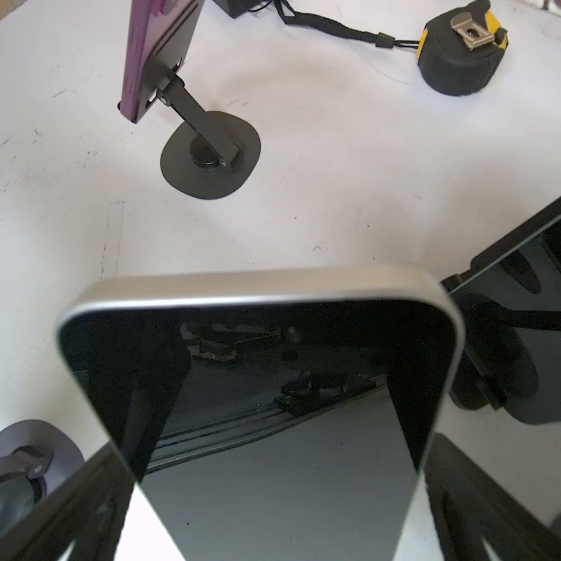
- Should the gripper move right or left so that it ends up farther from the black round-based stand @ (x=194, y=172)?
- right
- Is the purple phone a place that the black round-based stand @ (x=194, y=172) reaches by moving closer to the camera or farther from the camera?
- closer
- On screen, must the black round-based stand @ (x=194, y=172) move down or up to reach the purple phone?
- up
- Which way do we move the purple phone to line it up with the gripper, right or left in the photo?
- right
